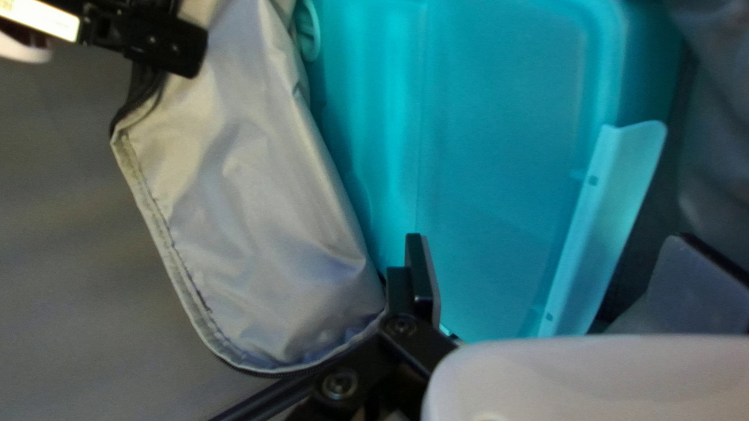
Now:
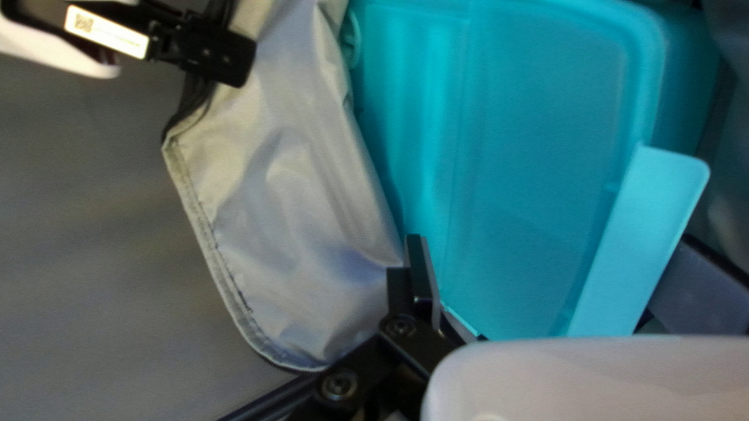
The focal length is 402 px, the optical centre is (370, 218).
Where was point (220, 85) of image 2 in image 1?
[171, 76]
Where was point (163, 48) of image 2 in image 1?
[99, 32]
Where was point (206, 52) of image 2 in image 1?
[152, 39]
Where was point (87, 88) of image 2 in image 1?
[46, 88]
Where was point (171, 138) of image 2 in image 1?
[120, 131]
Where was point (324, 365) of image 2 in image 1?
[287, 366]
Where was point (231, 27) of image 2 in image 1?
[180, 15]
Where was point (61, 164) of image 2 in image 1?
[17, 166]
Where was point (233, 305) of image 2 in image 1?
[190, 306]
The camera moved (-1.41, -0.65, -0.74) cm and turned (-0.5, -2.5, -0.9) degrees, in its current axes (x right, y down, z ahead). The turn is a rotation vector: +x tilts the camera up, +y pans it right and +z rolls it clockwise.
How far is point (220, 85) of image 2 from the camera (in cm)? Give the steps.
Match in image 1: (171, 76)
Lens distortion: small
Corrected for the turn = (171, 76) rotated by (0.5, 2.5, 0.9) degrees = (194, 72)
Shift in x = 194 - 220 = -26 px
Pixels from centre = 194 - 370 = -176 px
Depth = (focal length * move right - pixels from centre * move ahead) / shift = (402 * (-1.41) - (-176) * (-0.74)) / (-26) = (-566.82 - 130.24) / (-26) = -697.06 / (-26) = 26.8 cm
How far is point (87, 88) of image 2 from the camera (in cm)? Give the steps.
Match in image 1: (46, 88)
Lens distortion: small
Corrected for the turn = (46, 88) rotated by (0.5, 2.5, 0.9) degrees = (75, 84)
Shift in x = 75 - 87 = -12 px
Pixels from centre = 75 - 370 = -295 px
Depth = (focal length * move right - pixels from centre * move ahead) / shift = (402 * (-1.41) - (-295) * (-0.74)) / (-12) = (-566.82 - 218.3) / (-12) = -785.12 / (-12) = 65.4 cm
